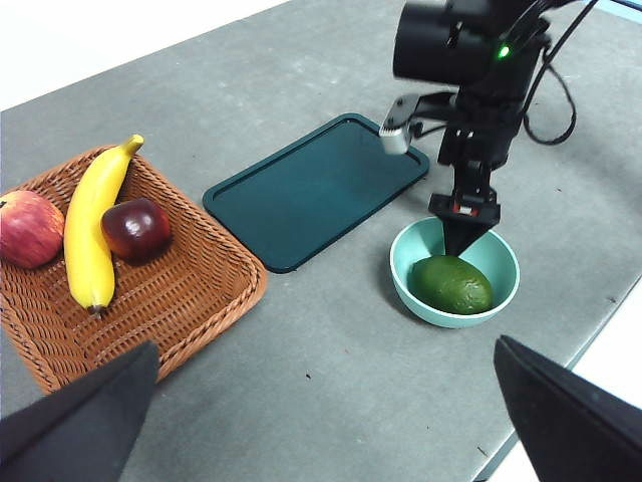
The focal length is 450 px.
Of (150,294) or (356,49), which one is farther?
(356,49)

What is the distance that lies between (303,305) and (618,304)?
322mm

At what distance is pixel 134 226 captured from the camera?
439 mm

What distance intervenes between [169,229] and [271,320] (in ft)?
0.466

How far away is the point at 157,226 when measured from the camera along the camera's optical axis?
0.454 metres

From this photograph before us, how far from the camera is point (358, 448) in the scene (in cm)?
37.8

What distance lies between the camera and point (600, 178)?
0.571 meters

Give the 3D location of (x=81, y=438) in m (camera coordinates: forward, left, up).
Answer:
(0.090, 0.049, -0.039)

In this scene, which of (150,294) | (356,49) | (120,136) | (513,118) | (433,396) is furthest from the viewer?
(356,49)

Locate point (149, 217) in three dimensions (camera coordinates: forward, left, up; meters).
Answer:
(0.449, 0.176, 0.024)

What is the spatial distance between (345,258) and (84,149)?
385 millimetres

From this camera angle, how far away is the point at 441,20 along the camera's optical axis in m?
0.328

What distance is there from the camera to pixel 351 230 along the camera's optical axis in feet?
1.720

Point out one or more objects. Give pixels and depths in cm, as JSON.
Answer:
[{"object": "dark green tray", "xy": [316, 192], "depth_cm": 55.2}, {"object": "bowl", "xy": [406, 256], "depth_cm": 47.5}, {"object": "banana", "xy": [93, 226], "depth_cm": 45.7}, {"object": "avocado", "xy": [451, 284], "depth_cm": 43.8}, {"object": "wicker basket", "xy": [192, 291], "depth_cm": 45.9}, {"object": "dark maroon fruit", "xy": [136, 229], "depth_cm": 44.0}]

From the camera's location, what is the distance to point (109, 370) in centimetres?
10.3

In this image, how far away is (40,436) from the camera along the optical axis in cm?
7.9

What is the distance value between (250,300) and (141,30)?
56.8cm

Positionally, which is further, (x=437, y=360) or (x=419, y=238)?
(x=419, y=238)
